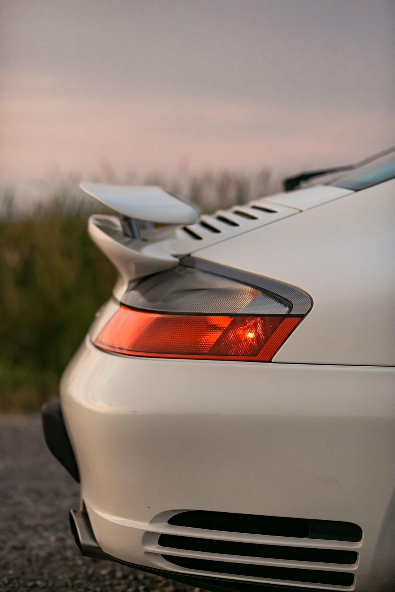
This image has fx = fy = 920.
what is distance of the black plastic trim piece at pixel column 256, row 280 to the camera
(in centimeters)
172.8 cm.
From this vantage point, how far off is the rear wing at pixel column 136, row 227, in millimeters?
1954 mm.
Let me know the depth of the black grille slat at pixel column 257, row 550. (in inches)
66.4 in.
